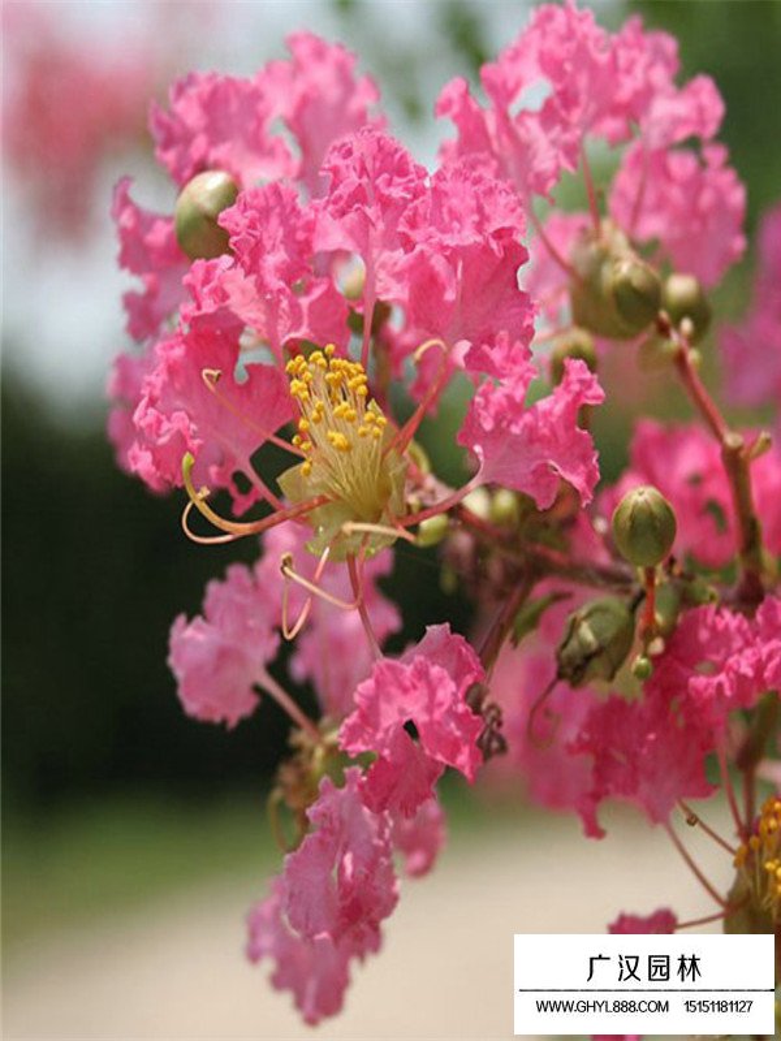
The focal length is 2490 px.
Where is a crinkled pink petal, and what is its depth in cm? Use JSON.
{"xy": [326, 621], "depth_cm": 25.3}
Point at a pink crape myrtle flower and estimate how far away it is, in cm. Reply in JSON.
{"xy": [328, 901], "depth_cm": 20.0}
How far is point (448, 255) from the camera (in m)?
0.195
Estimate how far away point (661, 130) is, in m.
0.240
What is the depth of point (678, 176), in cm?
25.1
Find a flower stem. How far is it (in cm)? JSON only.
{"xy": [733, 471], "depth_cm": 21.4}
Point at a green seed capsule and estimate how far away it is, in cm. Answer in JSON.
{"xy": [203, 214], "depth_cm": 21.0}
